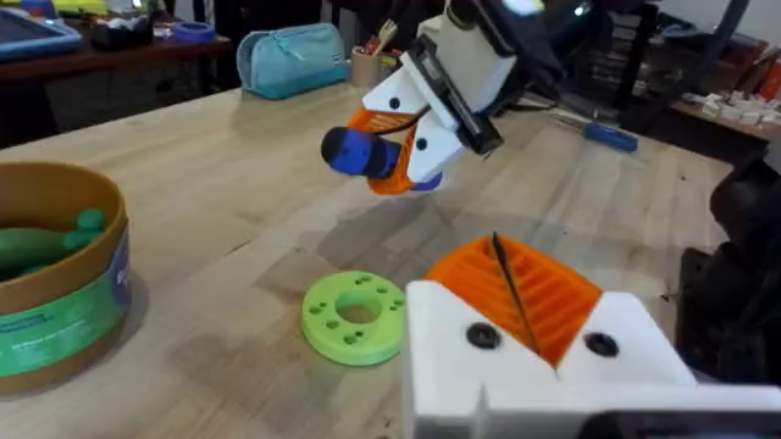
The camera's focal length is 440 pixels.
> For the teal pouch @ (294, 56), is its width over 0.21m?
No
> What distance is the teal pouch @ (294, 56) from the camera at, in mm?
It's about 722mm away.
